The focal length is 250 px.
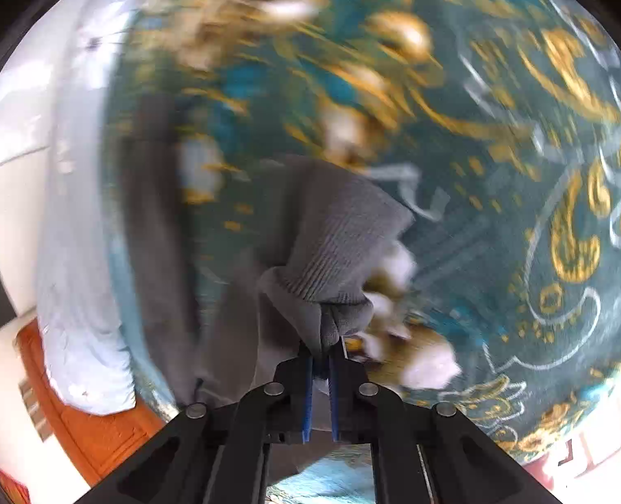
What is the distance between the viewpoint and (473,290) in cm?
12.5

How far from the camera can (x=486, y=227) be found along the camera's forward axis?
11.2cm

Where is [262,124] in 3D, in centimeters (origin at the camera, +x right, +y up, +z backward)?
(-3.4, 8.9, -15.9)

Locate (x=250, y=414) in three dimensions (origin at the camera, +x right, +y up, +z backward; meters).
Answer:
(-0.018, -0.047, -0.062)

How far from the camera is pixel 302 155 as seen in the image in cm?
15.2

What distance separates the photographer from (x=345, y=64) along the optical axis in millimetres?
119

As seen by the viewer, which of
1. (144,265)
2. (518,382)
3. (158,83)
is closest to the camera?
(518,382)

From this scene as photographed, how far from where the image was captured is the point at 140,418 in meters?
0.762

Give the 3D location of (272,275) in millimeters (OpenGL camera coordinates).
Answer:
(-18, -11, -119)

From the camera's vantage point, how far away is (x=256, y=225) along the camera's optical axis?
18.8 centimetres

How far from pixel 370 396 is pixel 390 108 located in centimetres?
13.6

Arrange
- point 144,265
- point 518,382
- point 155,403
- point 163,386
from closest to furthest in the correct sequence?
1. point 518,382
2. point 144,265
3. point 163,386
4. point 155,403

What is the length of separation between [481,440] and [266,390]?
70 mm

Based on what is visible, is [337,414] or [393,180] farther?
[393,180]

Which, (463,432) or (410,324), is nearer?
(463,432)

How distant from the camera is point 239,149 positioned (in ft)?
0.570

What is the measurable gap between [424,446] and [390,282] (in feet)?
0.343

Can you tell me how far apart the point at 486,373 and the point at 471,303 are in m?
0.062

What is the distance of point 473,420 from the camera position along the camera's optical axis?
147 millimetres

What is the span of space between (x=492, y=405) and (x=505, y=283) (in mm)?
112

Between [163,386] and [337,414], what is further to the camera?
[163,386]

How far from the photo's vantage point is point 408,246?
139 millimetres

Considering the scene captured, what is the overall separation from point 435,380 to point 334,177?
0.522ft
